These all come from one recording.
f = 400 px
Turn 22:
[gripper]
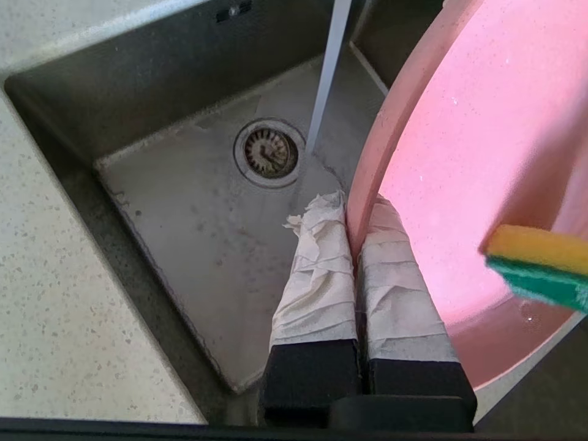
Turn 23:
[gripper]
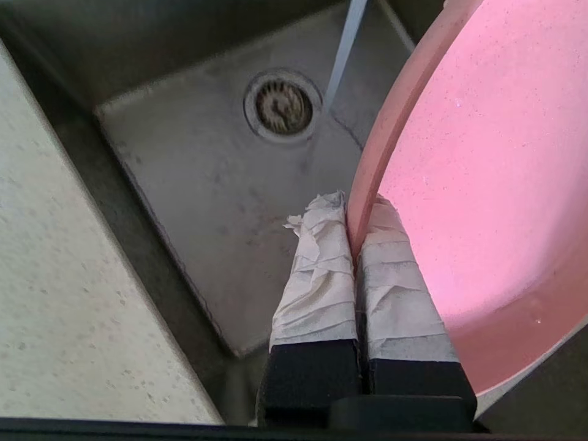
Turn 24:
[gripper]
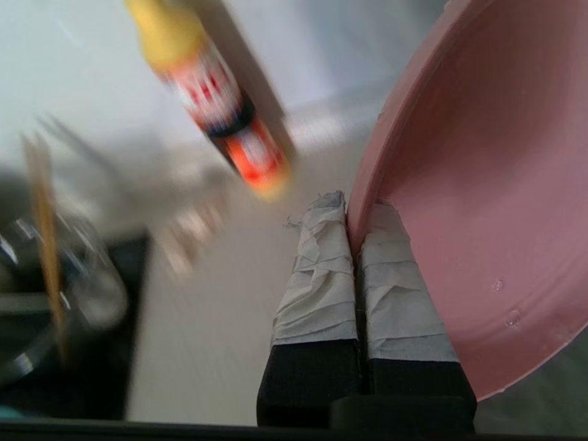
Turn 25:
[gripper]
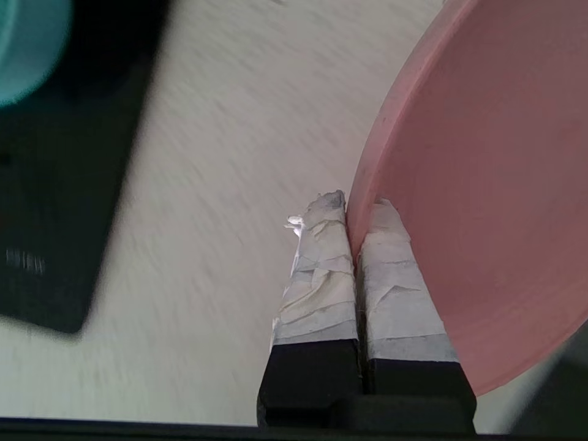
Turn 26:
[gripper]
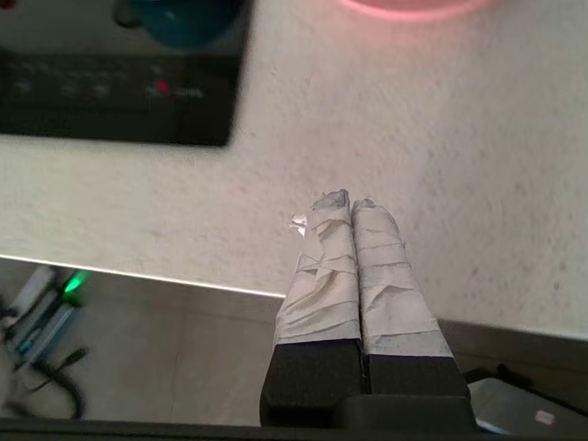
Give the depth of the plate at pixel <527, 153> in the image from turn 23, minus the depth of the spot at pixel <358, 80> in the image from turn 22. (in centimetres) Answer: -52.2 centimeters.
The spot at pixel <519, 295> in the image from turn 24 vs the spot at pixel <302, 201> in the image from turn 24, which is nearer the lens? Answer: The spot at pixel <519, 295> in the image from turn 24.
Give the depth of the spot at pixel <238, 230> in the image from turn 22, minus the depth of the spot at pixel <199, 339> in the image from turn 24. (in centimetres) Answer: 17.4 centimeters.
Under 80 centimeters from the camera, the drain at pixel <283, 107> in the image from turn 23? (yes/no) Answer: Yes.
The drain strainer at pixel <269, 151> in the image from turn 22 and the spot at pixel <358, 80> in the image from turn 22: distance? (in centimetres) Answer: Around 21.2 centimeters.
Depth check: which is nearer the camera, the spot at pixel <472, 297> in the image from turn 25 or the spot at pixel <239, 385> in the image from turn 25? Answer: The spot at pixel <472, 297> in the image from turn 25.
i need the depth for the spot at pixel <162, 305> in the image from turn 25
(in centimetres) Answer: Around 22.6 centimeters.
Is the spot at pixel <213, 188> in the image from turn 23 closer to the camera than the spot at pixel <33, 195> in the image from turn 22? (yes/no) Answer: No.
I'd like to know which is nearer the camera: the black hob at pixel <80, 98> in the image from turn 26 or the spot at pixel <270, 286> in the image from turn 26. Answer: The spot at pixel <270, 286> in the image from turn 26.
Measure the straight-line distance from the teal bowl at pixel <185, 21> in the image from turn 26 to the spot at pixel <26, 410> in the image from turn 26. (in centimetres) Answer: Around 133.7 centimeters.
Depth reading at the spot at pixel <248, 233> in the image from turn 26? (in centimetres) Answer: Around 28.6 centimeters.
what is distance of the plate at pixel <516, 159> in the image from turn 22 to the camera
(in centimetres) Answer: Around 16.2 centimeters.
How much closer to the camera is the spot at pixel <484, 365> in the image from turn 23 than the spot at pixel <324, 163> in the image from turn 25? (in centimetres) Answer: 2.9 centimeters.
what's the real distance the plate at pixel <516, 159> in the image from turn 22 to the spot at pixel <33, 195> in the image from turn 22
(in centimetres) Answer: Around 34.3 centimeters.
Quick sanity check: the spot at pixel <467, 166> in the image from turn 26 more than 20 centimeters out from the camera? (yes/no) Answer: Yes.
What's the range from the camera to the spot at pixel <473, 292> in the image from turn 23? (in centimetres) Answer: Around 18.6 centimeters.
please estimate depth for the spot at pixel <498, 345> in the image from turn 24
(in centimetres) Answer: Around 19.0 centimeters.
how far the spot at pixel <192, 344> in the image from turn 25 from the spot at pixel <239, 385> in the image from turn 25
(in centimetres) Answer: Around 3.9 centimeters.
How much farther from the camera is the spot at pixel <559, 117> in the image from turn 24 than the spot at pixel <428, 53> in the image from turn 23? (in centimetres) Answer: 7.1 centimeters.
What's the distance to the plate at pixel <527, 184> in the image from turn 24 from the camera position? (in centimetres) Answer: Around 17.7 centimeters.
